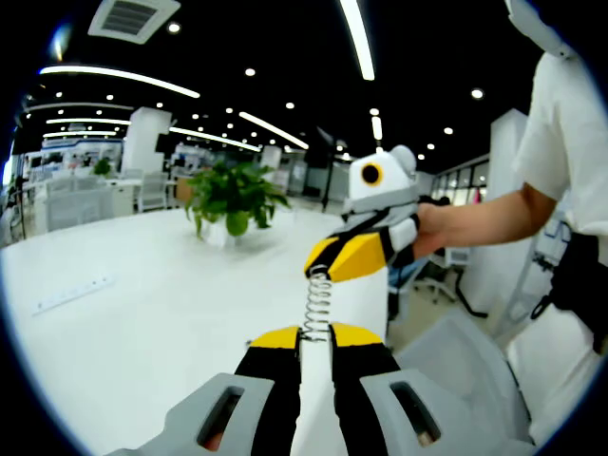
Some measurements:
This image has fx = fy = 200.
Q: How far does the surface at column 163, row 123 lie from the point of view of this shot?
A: 3701 millimeters.
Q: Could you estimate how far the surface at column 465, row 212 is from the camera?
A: 229 millimeters.
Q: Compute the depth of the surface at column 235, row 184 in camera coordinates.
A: 577 millimeters.
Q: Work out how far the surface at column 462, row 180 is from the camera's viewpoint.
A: 4151 millimeters.
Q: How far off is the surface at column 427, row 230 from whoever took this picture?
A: 224 millimeters.
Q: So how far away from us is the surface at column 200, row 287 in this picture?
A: 409 millimeters.
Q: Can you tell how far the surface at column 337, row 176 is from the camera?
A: 5692 millimeters.
